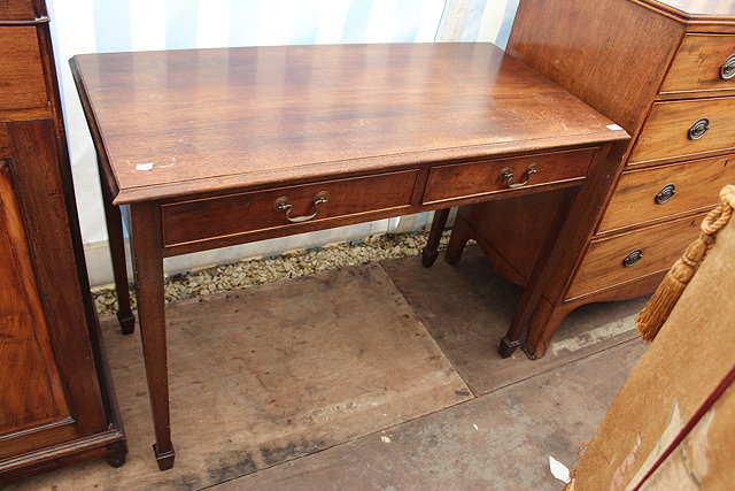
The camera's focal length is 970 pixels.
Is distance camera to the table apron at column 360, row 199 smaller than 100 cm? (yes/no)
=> No
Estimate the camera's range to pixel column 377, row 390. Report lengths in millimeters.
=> It's roughly 2754 mm from the lens.
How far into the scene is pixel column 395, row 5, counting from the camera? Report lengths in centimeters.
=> Close to 279.5 cm.
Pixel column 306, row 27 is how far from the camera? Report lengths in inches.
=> The camera is 106.4 in from pixel column 306, row 27.
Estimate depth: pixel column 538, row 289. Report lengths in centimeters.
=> I'd estimate 275.2 cm.
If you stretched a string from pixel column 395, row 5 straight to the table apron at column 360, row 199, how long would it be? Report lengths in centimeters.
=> It's about 89.2 cm.
